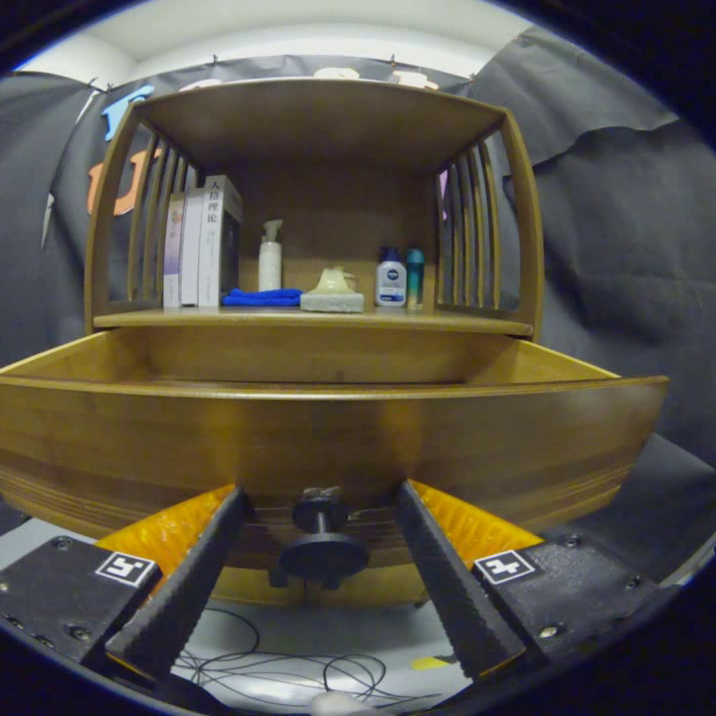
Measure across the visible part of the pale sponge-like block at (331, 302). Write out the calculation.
Real span ≈ 7.0 cm
Edges: (300, 302), (363, 302)
Span in pixels = 363 - 300 = 63 px
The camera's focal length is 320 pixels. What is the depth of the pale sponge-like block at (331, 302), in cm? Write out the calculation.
Distance from the camera = focal length × real span / span in pixels = 320 × 7.0 / 63 = 35.6 cm
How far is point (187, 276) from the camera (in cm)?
48.7
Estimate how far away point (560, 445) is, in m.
0.145
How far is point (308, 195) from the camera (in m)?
0.597
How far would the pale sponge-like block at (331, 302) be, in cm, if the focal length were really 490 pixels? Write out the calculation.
Distance from the camera = focal length × real span / span in pixels = 490 × 7.0 / 63 = 54.4 cm
